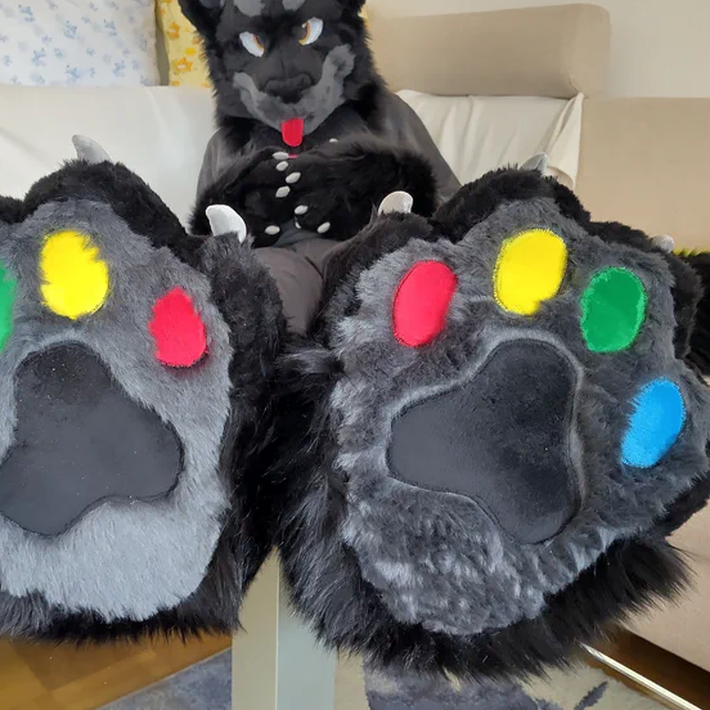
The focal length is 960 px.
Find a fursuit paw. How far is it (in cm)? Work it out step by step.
Pixel: (493, 434)
Edges: (423, 669), (566, 191)
Apparent span = sqrt((566 - 423)^2 + (669 - 191)^2) = 499 px
True span ≈ 36.7 cm
Distance from the camera = focal length * true span / apparent span = 960 * 36.7 / 499 = 70.6 cm
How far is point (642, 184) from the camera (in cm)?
165.9
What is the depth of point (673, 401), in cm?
70.3
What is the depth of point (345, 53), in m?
1.308
